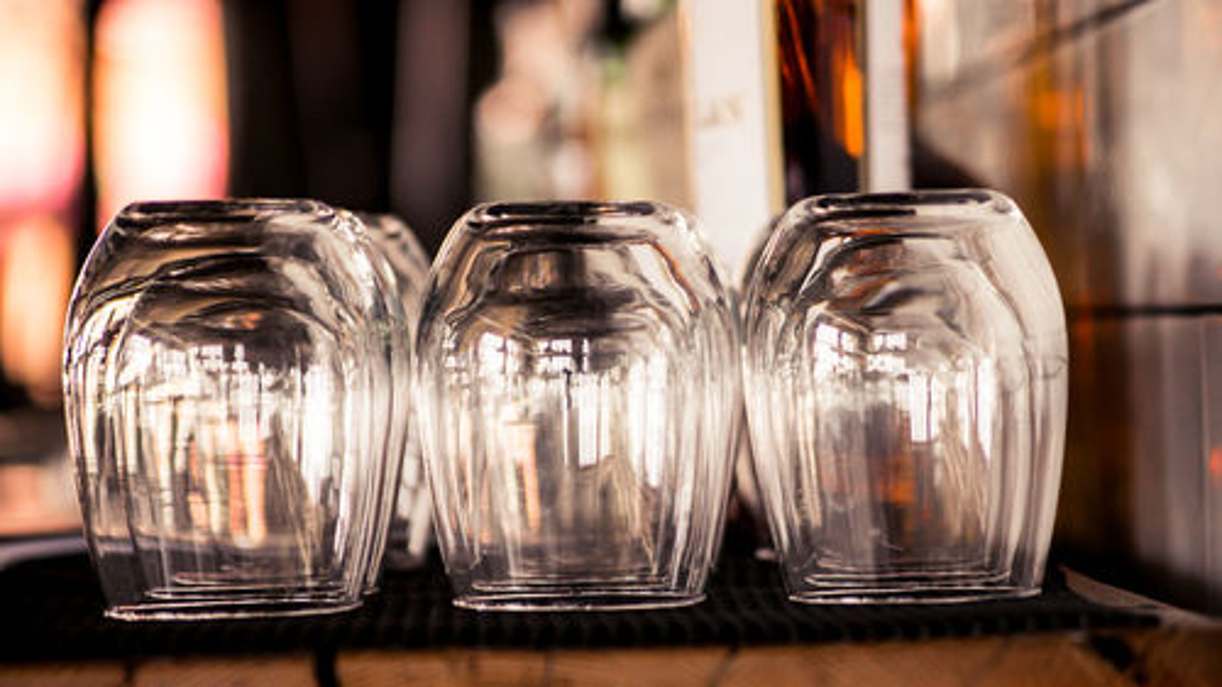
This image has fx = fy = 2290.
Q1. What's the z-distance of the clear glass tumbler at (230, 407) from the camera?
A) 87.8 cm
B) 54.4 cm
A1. B

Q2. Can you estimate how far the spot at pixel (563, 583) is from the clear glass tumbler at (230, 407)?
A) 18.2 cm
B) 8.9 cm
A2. B

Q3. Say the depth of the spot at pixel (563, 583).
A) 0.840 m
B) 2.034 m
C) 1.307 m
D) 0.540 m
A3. D

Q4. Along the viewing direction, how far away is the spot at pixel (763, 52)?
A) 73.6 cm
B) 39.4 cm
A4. A

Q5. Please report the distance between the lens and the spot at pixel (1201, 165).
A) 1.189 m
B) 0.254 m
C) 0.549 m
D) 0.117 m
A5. C

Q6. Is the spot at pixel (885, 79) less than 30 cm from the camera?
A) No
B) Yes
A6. A

